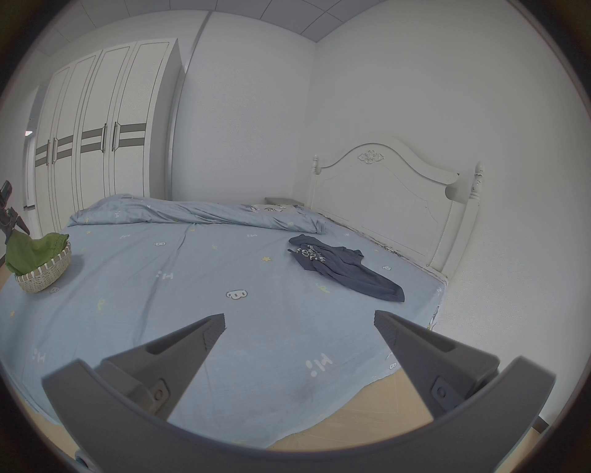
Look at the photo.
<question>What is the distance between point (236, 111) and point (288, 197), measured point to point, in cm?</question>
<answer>127.5 cm</answer>
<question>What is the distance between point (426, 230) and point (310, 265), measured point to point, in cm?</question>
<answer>70.1 cm</answer>
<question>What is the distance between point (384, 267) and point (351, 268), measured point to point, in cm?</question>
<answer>21.2 cm</answer>
